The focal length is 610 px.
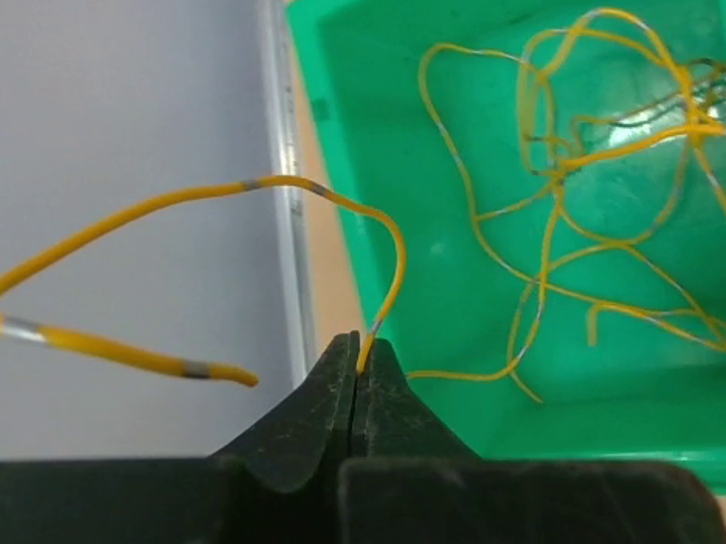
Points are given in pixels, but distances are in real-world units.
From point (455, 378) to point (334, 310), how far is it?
10.2 cm

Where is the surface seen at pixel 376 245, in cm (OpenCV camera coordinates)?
(0.4, -0.8, 18.3)

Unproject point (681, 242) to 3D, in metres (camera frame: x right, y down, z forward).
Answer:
(0.108, -0.010, 0.200)

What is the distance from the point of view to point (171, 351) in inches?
11.40

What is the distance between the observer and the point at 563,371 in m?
0.230

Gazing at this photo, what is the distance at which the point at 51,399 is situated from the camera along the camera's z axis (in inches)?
9.68

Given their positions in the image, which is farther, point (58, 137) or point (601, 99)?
point (58, 137)

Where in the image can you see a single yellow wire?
(166, 202)

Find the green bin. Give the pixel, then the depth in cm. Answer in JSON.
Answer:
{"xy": [585, 442], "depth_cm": 19.5}

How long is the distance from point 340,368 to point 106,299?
18.0cm

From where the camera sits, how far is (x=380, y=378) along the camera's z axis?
0.110m

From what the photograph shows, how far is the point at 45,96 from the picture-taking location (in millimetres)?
243

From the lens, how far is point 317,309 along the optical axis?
30.2 cm

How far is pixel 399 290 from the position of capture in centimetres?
18.8

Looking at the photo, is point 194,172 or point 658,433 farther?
point 194,172

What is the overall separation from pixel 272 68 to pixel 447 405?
19.5 centimetres

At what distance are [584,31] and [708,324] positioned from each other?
107mm

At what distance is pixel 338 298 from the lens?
0.960 ft

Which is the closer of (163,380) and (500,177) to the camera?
(500,177)
